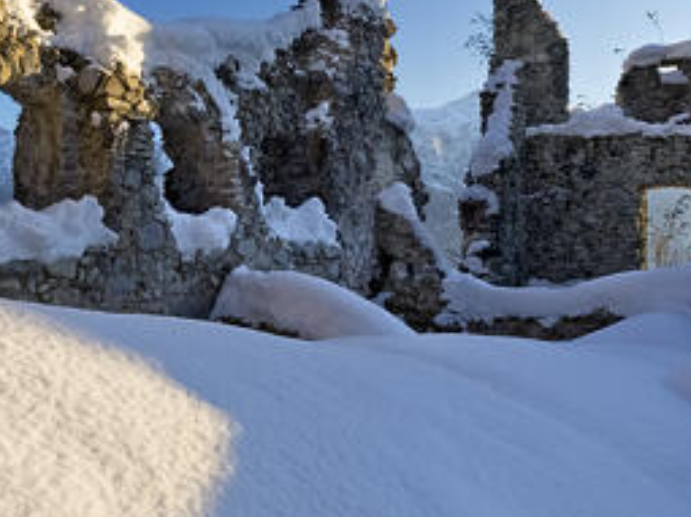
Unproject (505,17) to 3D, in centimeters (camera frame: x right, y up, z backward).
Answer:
(274, 439, -1230)

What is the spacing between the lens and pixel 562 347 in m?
4.16

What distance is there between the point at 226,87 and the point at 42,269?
291 centimetres

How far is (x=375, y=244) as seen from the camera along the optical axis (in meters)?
8.57

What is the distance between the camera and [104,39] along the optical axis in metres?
5.09

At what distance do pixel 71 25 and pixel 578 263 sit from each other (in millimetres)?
8876

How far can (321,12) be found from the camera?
25.9 ft

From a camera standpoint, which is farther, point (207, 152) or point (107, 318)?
point (207, 152)

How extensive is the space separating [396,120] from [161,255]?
5537 millimetres

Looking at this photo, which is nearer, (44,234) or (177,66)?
(44,234)

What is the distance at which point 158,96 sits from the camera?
5677mm

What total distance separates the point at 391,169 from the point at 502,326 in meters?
3.62

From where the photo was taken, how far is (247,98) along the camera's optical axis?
6816mm

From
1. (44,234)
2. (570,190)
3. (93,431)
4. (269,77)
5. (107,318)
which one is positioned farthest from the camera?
(570,190)

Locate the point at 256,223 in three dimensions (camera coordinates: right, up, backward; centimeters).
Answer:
(-95, 38, -664)

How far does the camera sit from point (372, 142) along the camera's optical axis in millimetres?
8768

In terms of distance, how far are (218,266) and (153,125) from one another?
1.44 metres

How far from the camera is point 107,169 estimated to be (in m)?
5.13

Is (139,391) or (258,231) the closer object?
(139,391)

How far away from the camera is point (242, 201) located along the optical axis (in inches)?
253

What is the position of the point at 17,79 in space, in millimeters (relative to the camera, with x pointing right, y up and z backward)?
(-2499, 1359, -4631)

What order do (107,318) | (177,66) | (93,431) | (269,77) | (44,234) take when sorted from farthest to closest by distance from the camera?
(269,77) → (177,66) → (44,234) → (107,318) → (93,431)

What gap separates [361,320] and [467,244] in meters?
6.36
